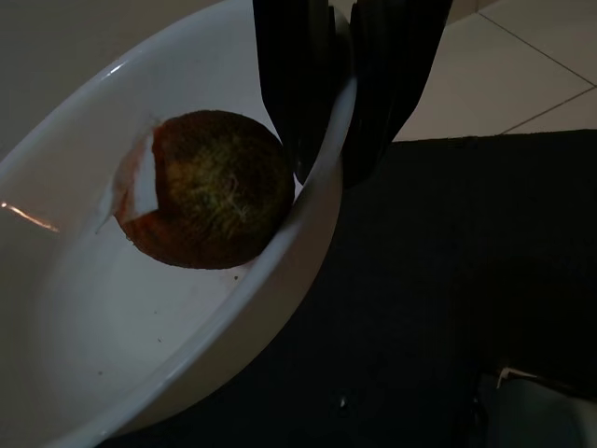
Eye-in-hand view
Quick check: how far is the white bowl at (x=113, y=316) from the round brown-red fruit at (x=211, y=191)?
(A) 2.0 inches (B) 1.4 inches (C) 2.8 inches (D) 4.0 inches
D
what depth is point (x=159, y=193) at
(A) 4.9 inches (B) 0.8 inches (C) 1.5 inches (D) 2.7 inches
D
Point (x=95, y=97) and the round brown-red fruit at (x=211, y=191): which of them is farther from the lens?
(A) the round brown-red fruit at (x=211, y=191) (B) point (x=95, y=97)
B
